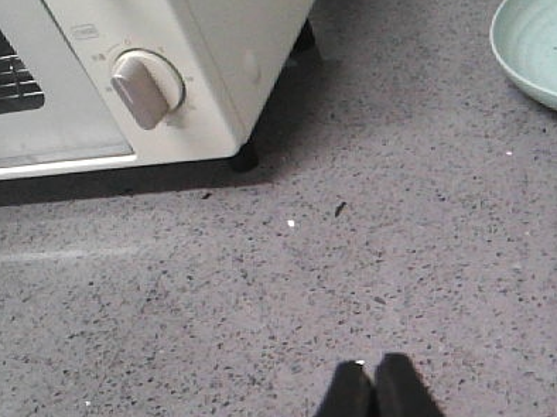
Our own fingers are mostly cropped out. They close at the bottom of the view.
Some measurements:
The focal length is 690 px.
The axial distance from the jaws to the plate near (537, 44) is 13.6 inches.
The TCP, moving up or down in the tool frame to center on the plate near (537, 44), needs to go 0.9 inches up.
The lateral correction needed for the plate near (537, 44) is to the right.
